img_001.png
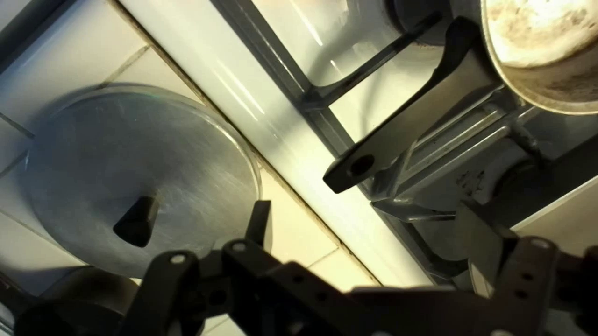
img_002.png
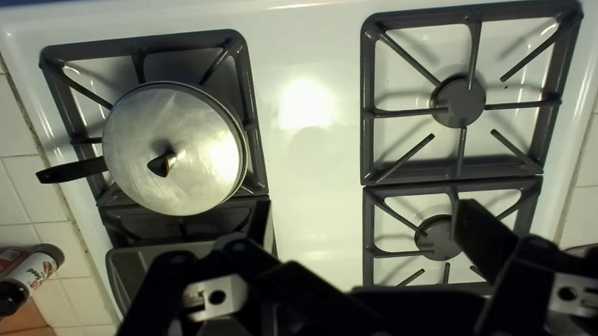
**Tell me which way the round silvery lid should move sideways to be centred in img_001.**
right

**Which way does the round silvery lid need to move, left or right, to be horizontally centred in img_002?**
right

